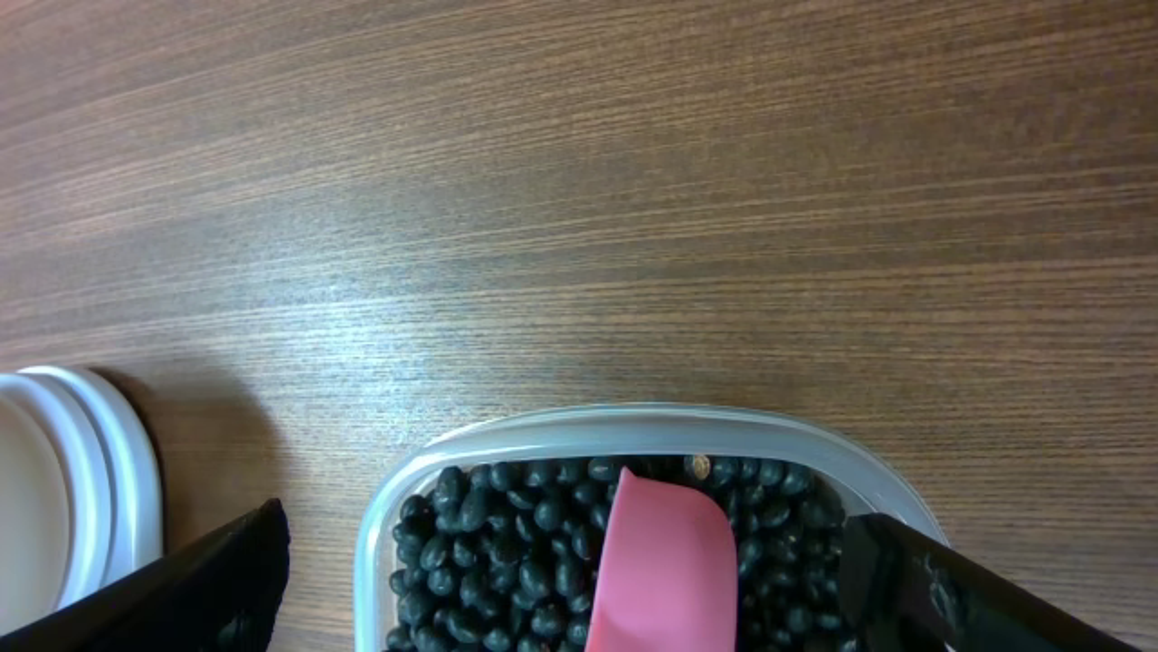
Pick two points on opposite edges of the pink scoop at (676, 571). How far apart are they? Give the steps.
Real span ≈ 3.6 cm
Opposite edges: (601, 559), (736, 582)
Span in pixels = sqrt((736 - 601)^2 + (582 - 559)^2) = 137 px
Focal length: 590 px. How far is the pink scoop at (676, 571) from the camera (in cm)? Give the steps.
Depth = focal length * real span / span in pixels = 590 * 3.6 / 137 = 15.5 cm
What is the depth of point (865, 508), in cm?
14.5
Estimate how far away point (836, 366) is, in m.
0.21
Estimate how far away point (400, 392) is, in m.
0.26
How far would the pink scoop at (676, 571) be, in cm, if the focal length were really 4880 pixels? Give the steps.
Depth = focal length * real span / span in pixels = 4880 * 3.6 / 137 = 128.2 cm
